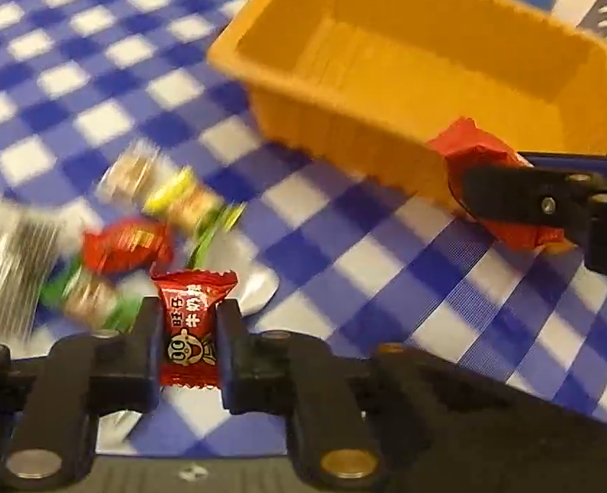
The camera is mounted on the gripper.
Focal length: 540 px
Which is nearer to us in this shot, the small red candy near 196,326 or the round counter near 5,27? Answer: the small red candy
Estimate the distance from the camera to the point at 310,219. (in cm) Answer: roughly 30.1 cm
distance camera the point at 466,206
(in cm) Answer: roughly 19.0 cm
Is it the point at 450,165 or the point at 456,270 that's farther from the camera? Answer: the point at 456,270
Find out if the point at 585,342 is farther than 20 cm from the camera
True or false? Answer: true
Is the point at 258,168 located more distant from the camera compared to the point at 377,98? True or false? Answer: false
